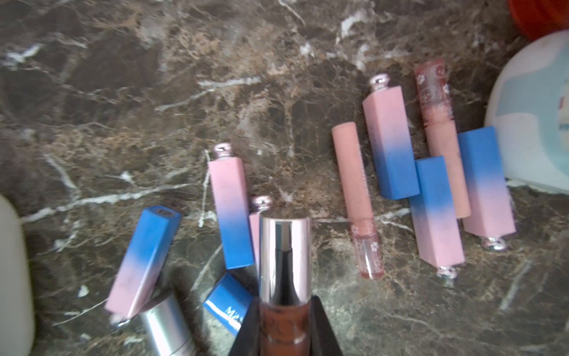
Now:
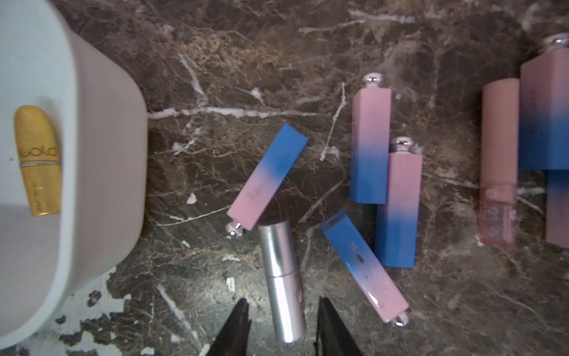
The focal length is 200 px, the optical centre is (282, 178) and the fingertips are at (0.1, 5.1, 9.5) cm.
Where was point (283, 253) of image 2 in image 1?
[170, 330]
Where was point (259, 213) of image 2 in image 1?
[134, 301]
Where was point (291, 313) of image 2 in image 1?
out of view
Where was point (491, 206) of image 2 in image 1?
[356, 240]
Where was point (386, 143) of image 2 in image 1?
[241, 207]
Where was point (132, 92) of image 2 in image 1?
out of view
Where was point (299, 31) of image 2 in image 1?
[155, 110]
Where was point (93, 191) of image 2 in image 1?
out of view
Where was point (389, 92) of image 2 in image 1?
[234, 160]
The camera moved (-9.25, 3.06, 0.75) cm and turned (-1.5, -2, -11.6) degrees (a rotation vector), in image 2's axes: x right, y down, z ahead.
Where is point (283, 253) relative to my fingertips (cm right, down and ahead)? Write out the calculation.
Match in image 1: (170, 330)
Lens distortion: small
With the camera's turn undone = (170, 330) rotated by (1.5, 2, 11.6) degrees = (154, 295)
Disparity in x = 154 - 283 = -129 px
Pixels from centre = 154 - 282 = -128 px
Depth = (focal length × move right - pixels from centre × move ahead) / disparity = (200 × (-9.25) - (-128) × 0.75) / (-129) = (-1850 - (-96)) / (-129) = -1754 / (-129) = 13.6 cm
Right of the camera ≈ 0.1 cm
Down from the camera ≈ 4.7 cm
From the fingertips = (right, down, depth) - fingertips = (0.1, 4.7, 13.6) - (0.1, 5.1, 9.5) = (0.0, -0.4, 4.1) cm
Would closing now pinch that exact spot? no
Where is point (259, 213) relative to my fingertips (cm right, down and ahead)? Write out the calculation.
Match in image 1: (134, 301)
Lens distortion: small
With the camera's turn undone = (134, 301) rotated by (1.5, 2, 11.6) degrees = (126, 261)
Disparity in x = 126 - 259 = -133 px
Pixels from centre = 126 - 282 = -156 px
Depth = (focal length × move right - pixels from centre × move ahead) / disparity = (200 × (-9.25) - (-156) × 0.75) / (-133) = (-1850 - (-117)) / (-133) = -1733 / (-133) = 13.0 cm
Right of the camera ≈ -1.5 cm
Down from the camera ≈ 2.1 cm
From the fingertips = (right, down, depth) - fingertips = (-1.5, 2.1, 13.0) - (0.1, 5.1, 9.5) = (-1.6, -3.0, 3.5) cm
Would closing now pinch that exact spot? no
